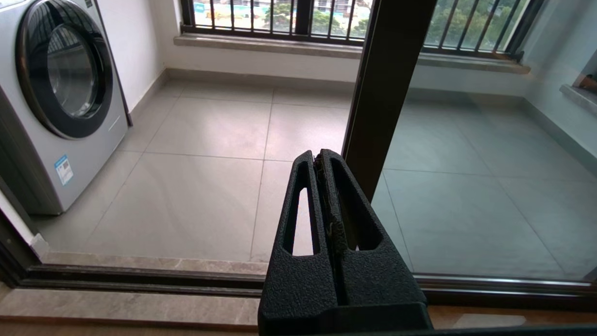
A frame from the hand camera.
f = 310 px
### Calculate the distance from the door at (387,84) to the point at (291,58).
That's roughly 1.51 meters.

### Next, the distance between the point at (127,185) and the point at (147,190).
That's roughly 0.09 meters.

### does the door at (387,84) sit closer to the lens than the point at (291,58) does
yes

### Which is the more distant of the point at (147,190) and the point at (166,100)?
The farther one is the point at (166,100).

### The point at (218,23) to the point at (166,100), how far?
Roughly 0.60 meters.

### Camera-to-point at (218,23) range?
Roughly 1.90 meters.

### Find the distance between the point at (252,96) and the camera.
Approximately 1.82 meters.

